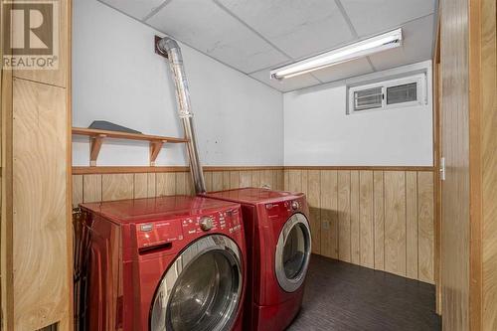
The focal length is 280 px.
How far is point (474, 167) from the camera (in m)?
0.73
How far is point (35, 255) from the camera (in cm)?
97.0
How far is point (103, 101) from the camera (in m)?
1.51
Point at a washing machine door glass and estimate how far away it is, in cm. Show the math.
Position in the image: (200, 288)
Edge pixels: (167, 330), (235, 243)
Span in the image = √((235 − 167)² + (330 − 243)²) = 110 px
Real span ≈ 49.5 cm
Distance = focal length × real span ÷ span in the image = 280 × 49.5 ÷ 110 = 126.0 cm
